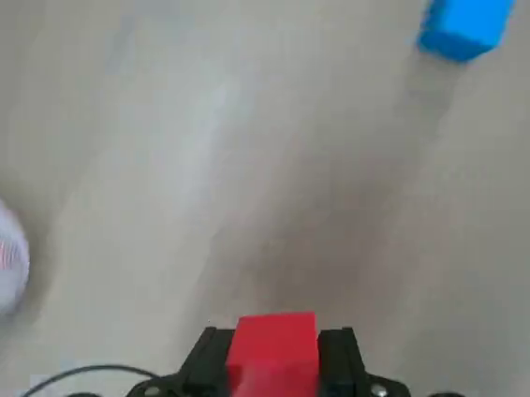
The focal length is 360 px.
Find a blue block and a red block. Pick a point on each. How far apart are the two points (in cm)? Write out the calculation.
Blue block: at (461, 28), depth ~ 19.6 cm
Red block: at (273, 353), depth ~ 12.0 cm
Gap across the image ~ 17.9 cm
Depth gap = 19.6 - 12.0 = 7.6 cm
Total distance = sqrt(gap across the image**2 + depth gap**2) = sqrt(17.9**2 + 7.6**2) = 19.4 cm
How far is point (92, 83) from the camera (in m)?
0.21
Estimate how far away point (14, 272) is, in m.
0.21
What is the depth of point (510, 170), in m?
0.25
